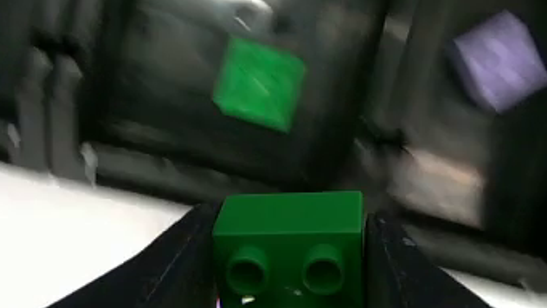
### Would a person carrying the green brick at x=259, y=81 over to the containers at x=125, y=166 have to move it toward the right or the left side of the photo?
left

### What is the depth of the containers at x=125, y=166 relative to the dark green lego at x=289, y=271, as seen from the camera: closer or farther?
farther

### From the camera's view, to reach the dark green lego at x=289, y=271, which way must the containers at x=125, y=166 travel horizontally?
right

